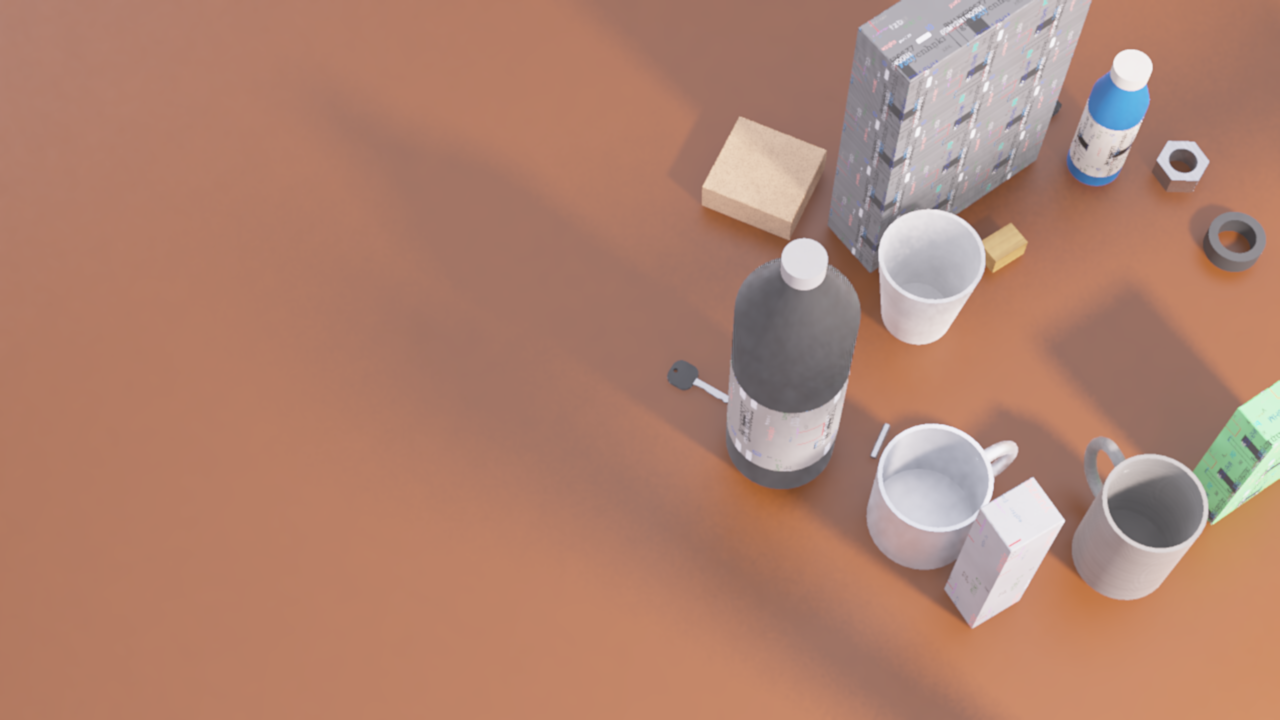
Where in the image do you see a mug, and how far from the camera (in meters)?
(1144, 514), 1.435 meters

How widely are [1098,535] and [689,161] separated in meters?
0.486

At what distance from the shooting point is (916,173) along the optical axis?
1.424 meters

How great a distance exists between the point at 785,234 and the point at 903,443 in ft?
0.791

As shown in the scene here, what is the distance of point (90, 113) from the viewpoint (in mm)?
1621

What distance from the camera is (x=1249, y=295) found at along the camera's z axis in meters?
1.525

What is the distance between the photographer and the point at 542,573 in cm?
143.3

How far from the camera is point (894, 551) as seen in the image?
1.415 m

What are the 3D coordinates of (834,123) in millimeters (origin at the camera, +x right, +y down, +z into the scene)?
(171, -208, 1603)

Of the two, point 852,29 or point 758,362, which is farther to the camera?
point 852,29

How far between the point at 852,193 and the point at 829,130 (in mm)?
142

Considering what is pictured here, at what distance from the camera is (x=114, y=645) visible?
55.71 inches

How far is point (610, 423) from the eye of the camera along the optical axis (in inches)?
58.51

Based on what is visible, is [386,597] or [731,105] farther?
[731,105]

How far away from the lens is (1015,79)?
1401mm

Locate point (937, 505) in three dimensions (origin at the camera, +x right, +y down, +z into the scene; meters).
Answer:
(0.237, 0.116, 1.447)

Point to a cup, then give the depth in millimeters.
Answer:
(927,270), 1513 millimeters

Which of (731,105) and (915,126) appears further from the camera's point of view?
(731,105)

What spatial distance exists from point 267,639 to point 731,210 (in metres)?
0.523
